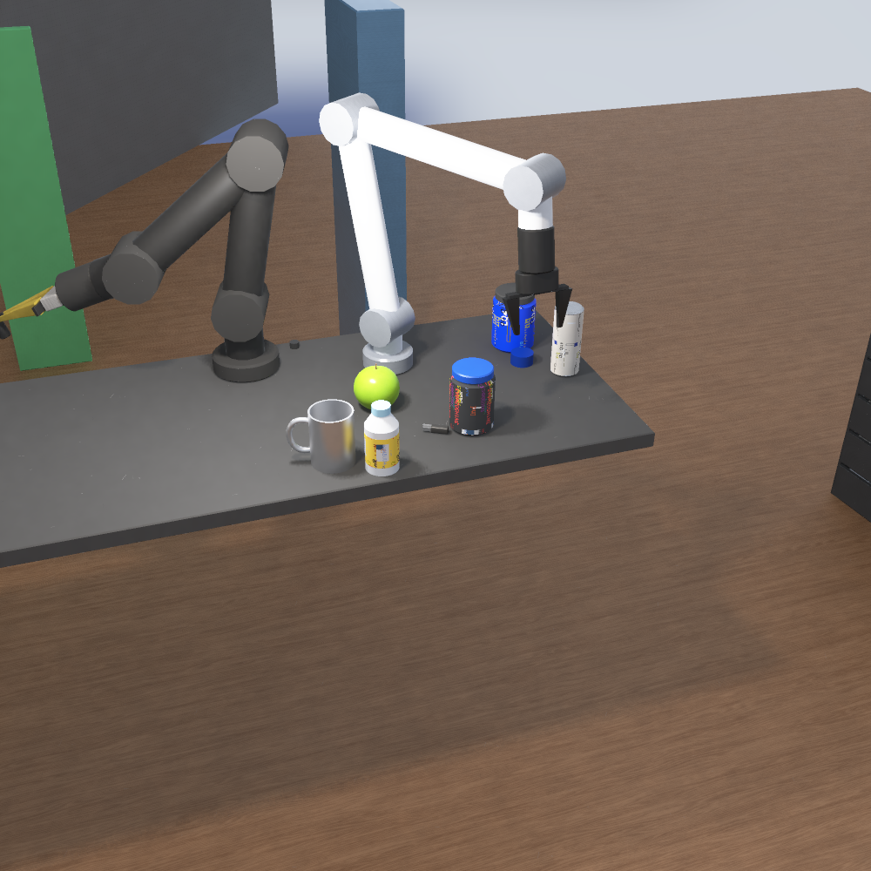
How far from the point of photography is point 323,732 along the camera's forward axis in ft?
7.607

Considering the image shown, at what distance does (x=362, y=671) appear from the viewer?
8.135ft

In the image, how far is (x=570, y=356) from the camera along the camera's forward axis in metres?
1.931

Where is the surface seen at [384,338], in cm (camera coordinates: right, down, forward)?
(-9.3, -17.6, 191.5)

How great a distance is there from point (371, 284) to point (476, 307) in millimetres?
2318

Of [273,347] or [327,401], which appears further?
[273,347]

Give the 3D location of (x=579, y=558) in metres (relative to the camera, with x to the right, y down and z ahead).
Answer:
(0.389, 0.332, 2.842)

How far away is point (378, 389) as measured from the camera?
1.805 meters

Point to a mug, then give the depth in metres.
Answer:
(328, 435), 1.645 metres

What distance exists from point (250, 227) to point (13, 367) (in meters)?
2.266

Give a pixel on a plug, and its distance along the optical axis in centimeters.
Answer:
(435, 428), 178.0 centimeters

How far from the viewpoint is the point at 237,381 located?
192.6 cm

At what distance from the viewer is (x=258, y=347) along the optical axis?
76.19 inches

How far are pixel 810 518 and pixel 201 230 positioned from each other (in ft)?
6.539

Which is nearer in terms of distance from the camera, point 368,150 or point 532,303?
point 368,150

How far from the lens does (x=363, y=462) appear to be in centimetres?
171.1

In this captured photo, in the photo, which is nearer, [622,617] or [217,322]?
[217,322]

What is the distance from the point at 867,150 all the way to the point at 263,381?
514.6 centimetres

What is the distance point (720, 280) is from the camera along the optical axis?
442.9cm
